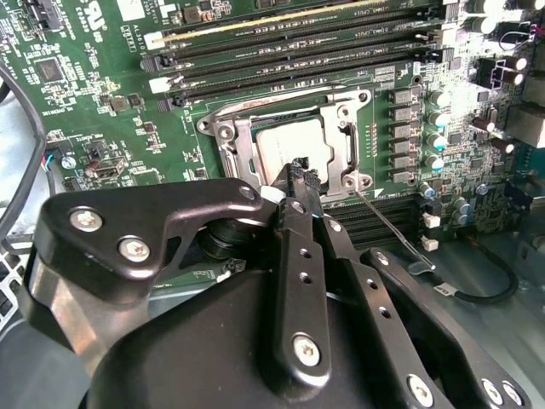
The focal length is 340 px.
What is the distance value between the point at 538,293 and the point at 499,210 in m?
0.065

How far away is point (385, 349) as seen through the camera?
0.072m

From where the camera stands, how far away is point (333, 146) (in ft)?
0.658

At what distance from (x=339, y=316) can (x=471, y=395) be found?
0.112 ft

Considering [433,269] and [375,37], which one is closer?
[375,37]

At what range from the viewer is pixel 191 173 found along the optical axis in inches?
8.44

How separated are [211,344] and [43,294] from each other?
0.039 m

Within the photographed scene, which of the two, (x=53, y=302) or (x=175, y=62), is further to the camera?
(x=175, y=62)

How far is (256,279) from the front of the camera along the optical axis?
8.8cm

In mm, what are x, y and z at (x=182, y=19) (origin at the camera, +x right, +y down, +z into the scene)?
(-46, -94, 171)

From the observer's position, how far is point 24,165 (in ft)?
0.719

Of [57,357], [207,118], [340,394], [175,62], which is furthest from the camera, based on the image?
[57,357]

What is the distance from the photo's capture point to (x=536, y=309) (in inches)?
7.63

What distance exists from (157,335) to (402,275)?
3.28 inches

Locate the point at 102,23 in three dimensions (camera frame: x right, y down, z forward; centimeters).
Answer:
(-8.6, -9.2, 17.0)

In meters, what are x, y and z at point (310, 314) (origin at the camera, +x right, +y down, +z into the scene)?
(0.009, 0.025, 0.074)

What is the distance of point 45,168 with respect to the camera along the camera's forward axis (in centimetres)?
18.2

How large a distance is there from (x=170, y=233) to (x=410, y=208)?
0.631 ft

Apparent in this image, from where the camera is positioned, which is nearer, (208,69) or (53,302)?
(53,302)

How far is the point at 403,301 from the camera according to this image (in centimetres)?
10.6

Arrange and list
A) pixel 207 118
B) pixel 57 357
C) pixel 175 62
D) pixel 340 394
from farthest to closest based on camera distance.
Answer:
pixel 57 357 → pixel 207 118 → pixel 175 62 → pixel 340 394

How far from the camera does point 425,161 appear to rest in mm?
219

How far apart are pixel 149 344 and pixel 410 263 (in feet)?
0.727
